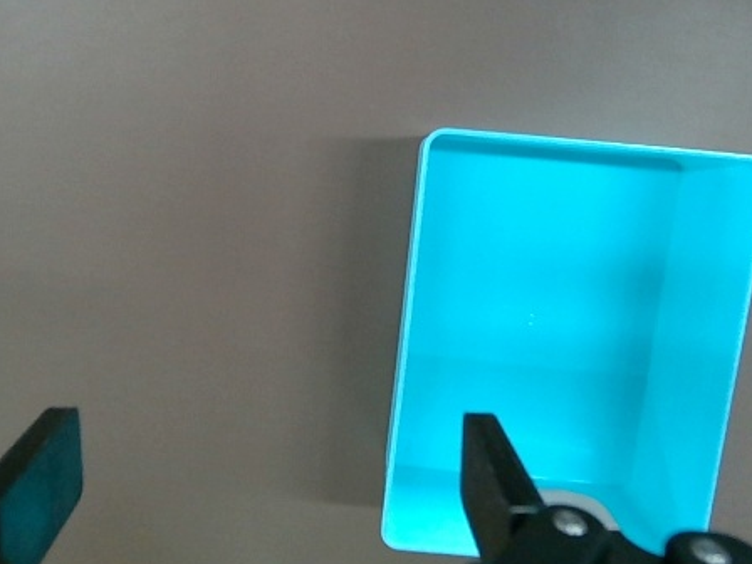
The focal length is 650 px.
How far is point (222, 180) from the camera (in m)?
0.557
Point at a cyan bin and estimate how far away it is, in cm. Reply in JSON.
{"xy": [725, 336], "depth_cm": 47.1}
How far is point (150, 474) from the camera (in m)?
0.597
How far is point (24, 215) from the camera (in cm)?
56.7
